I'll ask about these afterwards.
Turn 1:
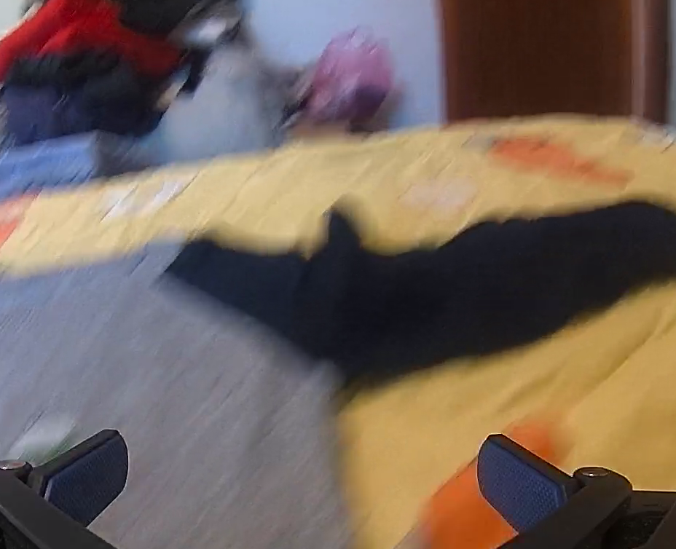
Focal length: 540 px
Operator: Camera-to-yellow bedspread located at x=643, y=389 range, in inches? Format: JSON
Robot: {"value_in": 8.7}
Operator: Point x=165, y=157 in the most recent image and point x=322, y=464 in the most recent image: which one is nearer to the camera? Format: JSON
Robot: {"value": "point x=322, y=464 in the most recent image"}
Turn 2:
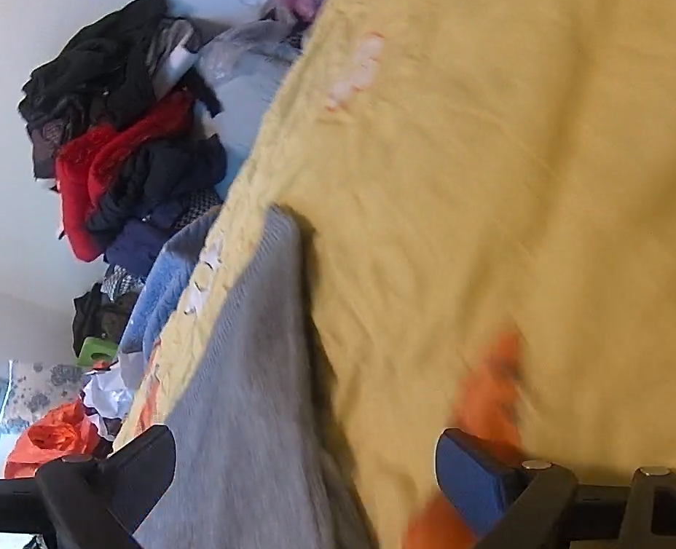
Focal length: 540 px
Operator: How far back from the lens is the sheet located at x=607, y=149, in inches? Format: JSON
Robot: {"value_in": 5.3}
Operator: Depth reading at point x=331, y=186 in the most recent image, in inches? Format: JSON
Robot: {"value_in": 12.6}
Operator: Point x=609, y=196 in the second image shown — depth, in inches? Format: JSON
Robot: {"value_in": 5.1}
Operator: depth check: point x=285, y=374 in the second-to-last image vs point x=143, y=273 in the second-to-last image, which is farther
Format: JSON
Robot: {"value": "point x=143, y=273 in the second-to-last image"}
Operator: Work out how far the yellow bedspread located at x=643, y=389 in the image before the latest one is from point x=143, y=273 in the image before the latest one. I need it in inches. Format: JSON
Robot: {"value_in": 13.0}
